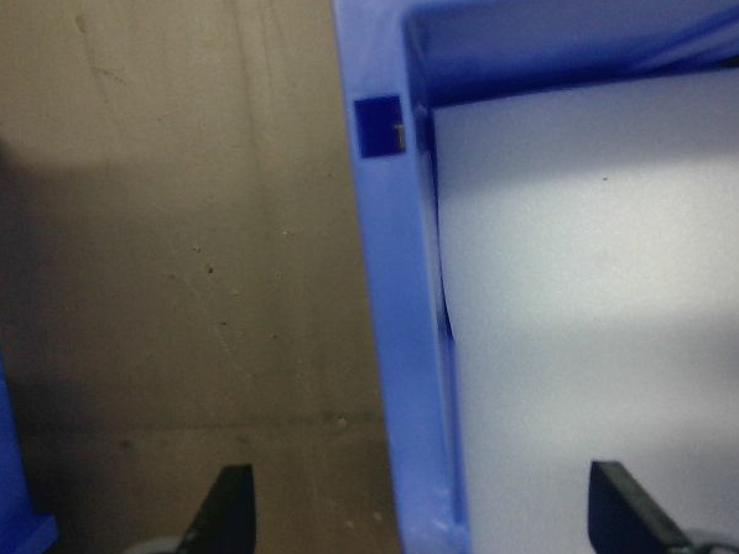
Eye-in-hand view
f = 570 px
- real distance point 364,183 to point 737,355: 179 mm
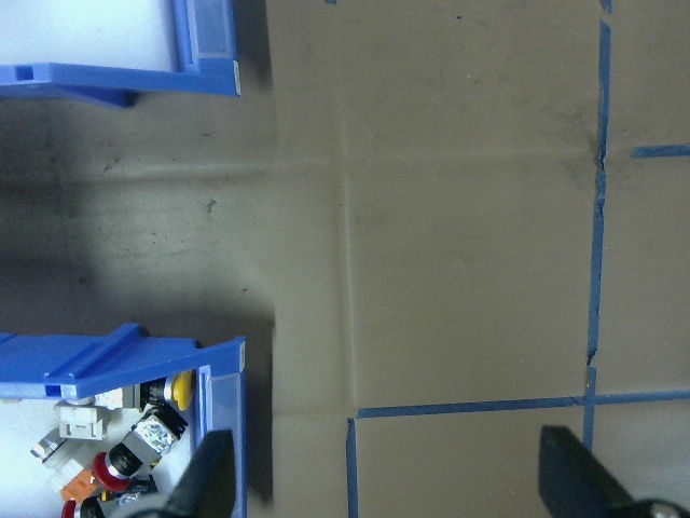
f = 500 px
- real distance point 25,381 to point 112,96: 229 mm
